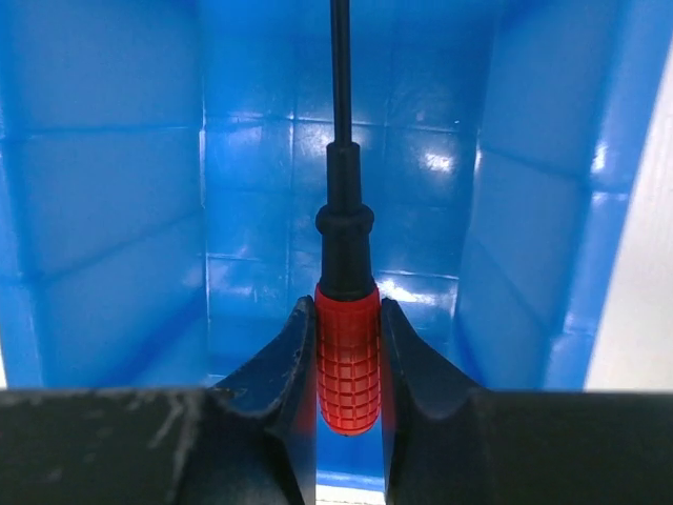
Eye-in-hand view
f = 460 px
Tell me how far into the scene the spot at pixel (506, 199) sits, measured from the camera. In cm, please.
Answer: About 15.9 centimeters
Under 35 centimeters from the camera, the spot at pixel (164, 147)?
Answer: Yep
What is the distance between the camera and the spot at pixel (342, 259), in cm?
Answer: About 12.4 centimeters
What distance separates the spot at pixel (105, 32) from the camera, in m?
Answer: About 0.141 meters
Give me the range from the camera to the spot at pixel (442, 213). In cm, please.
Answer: About 21.0 centimeters
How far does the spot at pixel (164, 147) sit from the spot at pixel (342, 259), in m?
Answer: About 0.100 meters
